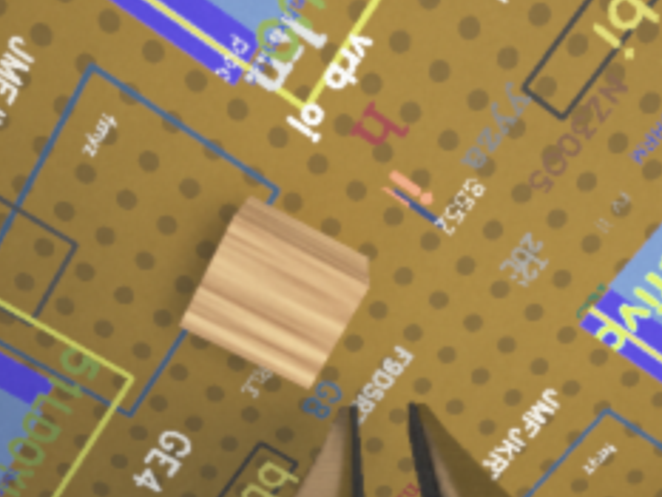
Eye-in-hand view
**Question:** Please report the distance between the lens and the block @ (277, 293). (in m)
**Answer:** Its depth is about 0.151 metres.

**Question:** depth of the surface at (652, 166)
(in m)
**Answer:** I'd estimate 0.163 metres.

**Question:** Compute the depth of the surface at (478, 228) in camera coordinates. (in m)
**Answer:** 0.169 metres.

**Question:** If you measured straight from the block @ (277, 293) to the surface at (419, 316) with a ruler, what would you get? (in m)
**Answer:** About 0.046 metres.

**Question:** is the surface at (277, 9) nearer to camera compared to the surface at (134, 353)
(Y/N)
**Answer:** Y.

